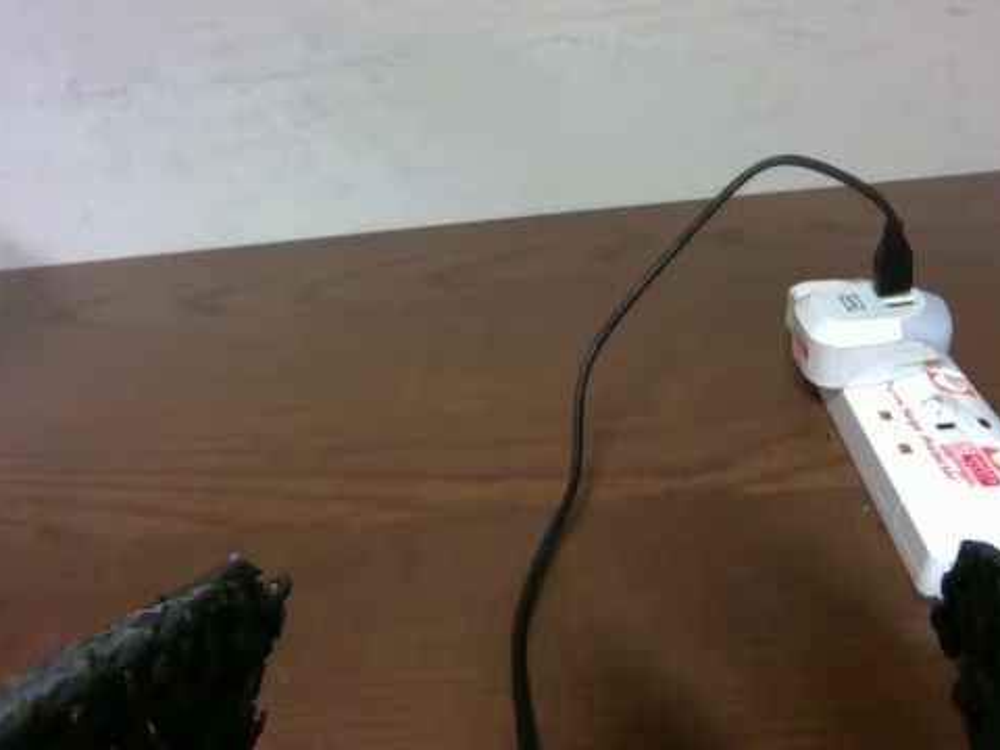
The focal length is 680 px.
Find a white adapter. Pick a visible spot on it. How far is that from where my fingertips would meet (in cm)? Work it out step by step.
Where the fingertips would meet: pixel (586, 620), depth ≈ 9.5 cm
White adapter: pixel (961, 488), depth ≈ 26.6 cm
Ahead = object depth - fingertip depth = 26.6 - 9.5 = 17.1 cm
Right of the fingertips ≈ 14.8 cm
Down from the fingertips ≈ 1.1 cm
Total distance = sqrt(ahead^2 + right^2 + down^2) = sqrt(17.1^2 + 14.8^2 + 1.1^2) = 22.6 cm
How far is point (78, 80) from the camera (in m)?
0.533
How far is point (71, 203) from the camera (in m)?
0.591
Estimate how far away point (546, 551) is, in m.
0.295
